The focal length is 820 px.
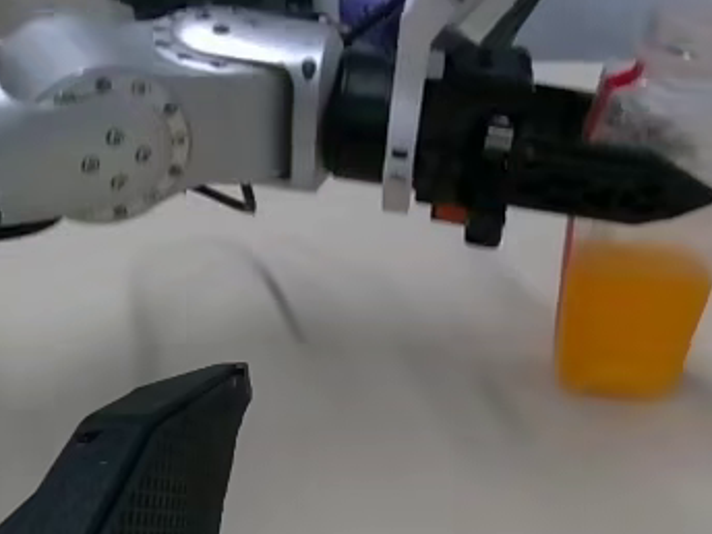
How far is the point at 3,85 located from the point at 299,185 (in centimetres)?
10.7

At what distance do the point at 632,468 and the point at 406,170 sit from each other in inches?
5.75

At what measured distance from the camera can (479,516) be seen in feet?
0.94

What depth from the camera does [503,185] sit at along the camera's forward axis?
11.89 inches

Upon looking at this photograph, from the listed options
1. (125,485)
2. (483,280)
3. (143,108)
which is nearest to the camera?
(125,485)

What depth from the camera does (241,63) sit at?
0.30 m

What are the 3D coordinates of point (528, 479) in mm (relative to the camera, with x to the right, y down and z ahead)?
(67, 81, 302)

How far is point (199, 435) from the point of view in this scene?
0.09 m

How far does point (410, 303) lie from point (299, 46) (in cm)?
14.6

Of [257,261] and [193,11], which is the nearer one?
[193,11]

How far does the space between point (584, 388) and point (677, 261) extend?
0.07 meters

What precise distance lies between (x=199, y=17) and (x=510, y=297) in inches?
7.80

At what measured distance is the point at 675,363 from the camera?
34.1 cm

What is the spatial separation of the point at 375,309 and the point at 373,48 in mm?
133

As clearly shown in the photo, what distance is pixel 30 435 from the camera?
321 millimetres

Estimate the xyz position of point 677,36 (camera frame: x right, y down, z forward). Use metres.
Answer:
(0.114, -0.082, 0.280)

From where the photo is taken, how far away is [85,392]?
1.121ft

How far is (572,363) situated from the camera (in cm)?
34.7

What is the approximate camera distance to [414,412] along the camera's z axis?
1.092 feet

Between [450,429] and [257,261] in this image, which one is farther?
[257,261]

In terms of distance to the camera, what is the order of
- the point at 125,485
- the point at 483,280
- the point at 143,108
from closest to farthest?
1. the point at 125,485
2. the point at 143,108
3. the point at 483,280

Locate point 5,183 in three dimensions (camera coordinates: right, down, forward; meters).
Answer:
(-0.115, -0.027, 0.284)

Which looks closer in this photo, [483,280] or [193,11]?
[193,11]
